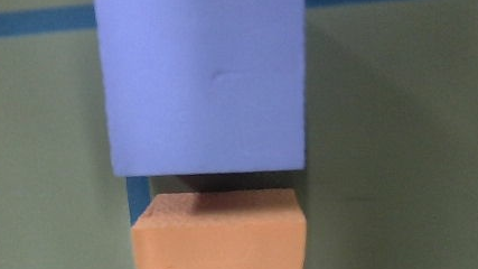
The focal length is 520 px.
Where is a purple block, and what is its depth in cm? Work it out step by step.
Position in the image: (203, 49)
Endpoints: (103, 78), (304, 68)
Size in pixels = sqrt((304 - 103)^2 + (78 - 68)^2) = 201 px
Actual size ≈ 6.0 cm
Depth = focal length * actual size / size in pixels = 520 * 6.0 / 201 = 15.5 cm
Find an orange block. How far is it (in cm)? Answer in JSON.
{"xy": [218, 254], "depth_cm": 17.3}
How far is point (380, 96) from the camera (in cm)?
20.8
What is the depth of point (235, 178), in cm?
21.9
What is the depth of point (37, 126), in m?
0.220
